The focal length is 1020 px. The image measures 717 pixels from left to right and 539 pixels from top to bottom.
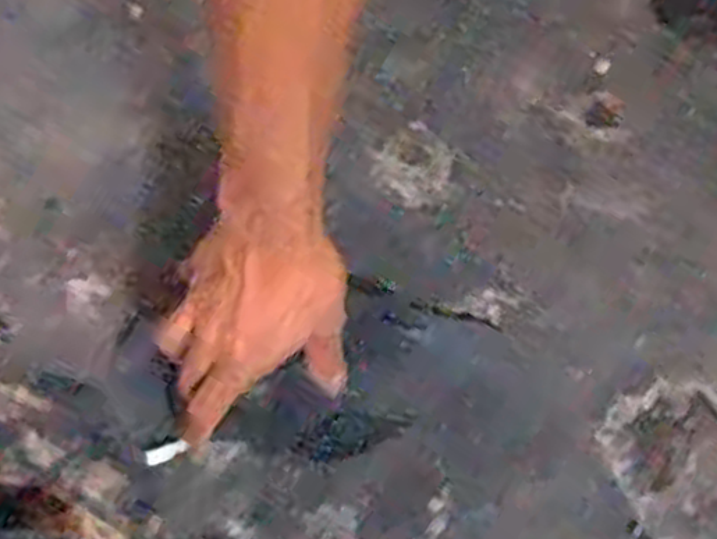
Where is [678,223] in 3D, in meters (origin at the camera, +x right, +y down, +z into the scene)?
(0.226, -0.032, 0.715)

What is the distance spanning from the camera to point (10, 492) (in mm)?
665

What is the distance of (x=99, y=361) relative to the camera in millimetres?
705

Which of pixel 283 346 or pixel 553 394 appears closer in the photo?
pixel 283 346

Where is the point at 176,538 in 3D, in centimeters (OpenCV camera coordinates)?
(-11.9, 17.7, 67.4)

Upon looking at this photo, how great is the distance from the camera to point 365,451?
2.262 ft

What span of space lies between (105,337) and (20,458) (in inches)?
3.81

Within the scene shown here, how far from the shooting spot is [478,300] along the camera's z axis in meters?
0.713

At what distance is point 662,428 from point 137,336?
0.364 meters

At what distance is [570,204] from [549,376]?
0.124m

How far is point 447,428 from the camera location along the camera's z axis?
0.696 m

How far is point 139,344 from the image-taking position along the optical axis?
71.6cm

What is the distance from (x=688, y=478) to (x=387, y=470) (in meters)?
0.200

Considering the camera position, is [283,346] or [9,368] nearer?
[283,346]

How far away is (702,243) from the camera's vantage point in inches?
27.96

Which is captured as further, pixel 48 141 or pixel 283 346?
pixel 48 141

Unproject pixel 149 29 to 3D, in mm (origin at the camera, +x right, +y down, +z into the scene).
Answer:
(-153, -176, 763)

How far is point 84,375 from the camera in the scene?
0.701 m

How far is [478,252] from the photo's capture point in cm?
72.0

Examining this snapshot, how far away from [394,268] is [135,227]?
0.614 feet
